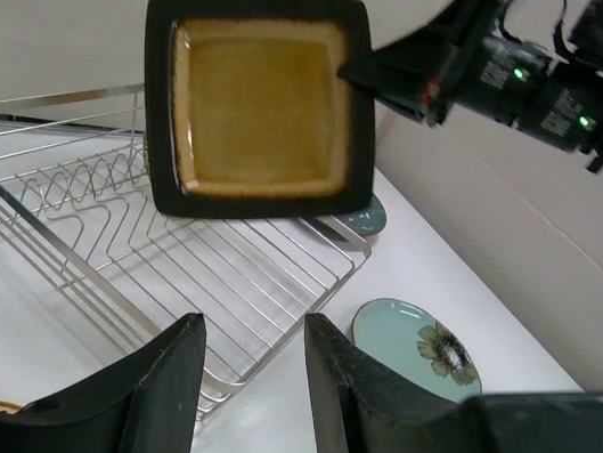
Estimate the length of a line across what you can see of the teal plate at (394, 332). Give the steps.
True size ≈ 19.3 cm
Edges: (360, 309), (480, 386)
Apparent size = √((480 - 360)² + (386 - 309)²) = 143 px
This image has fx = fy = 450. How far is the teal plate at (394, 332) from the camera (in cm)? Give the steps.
Depth = focal length × true size / apparent size = 450 × 19.3 / 143 = 60.7 cm
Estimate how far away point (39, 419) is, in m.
0.062
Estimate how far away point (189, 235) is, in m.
0.612
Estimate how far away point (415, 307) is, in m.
0.666
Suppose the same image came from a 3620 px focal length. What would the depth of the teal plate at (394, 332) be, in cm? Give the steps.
Depth = focal length × true size / apparent size = 3620 × 19.3 / 143 = 488.6 cm
